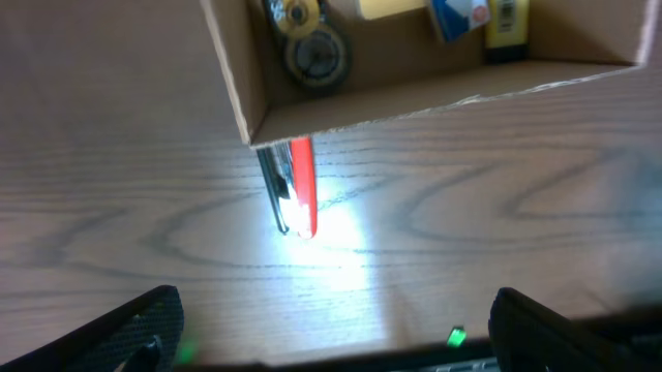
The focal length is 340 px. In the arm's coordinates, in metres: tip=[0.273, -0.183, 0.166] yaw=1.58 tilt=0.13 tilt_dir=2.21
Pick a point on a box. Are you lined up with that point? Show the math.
Box: pixel (432, 72)
Spot straight below the gripper: (308, 153)
Error right in the image ≈ 0.092 m
Error up in the image ≈ 0.054 m
Image right, in the arm's axes = (cos(yaw), sin(yaw)) = (cos(1.58), sin(1.58)) = (-0.009, 1.000)
Image up, in the arm's axes = (-sin(yaw), cos(yaw)) = (-1.000, -0.009)
Move = error right · image right + error up · image up = 0.092 · (-0.009, 1.000) + 0.054 · (-1.000, -0.009) = (-0.055, 0.092) m
Target = tip + move = (0.273, -0.183) + (-0.055, 0.092) = (0.218, -0.091) m
Distance to move = √((-0.055)² + 0.092²) = 0.107 m
Lined up (within 0.02 m)? 0.107 ≥ 0.02, so no
